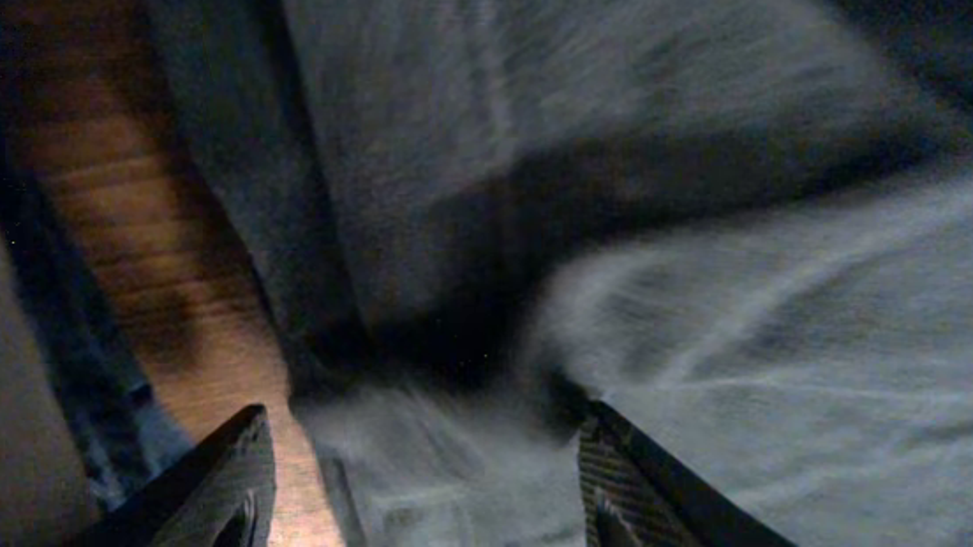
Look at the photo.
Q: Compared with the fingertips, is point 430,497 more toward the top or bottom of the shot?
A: bottom
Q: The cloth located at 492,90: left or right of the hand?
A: right
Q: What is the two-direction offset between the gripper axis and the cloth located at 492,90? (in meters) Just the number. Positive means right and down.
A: [0.010, -0.053]
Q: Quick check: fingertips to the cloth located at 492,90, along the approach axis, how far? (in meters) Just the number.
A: 0.017
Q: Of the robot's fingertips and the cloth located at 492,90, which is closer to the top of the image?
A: the cloth located at 492,90
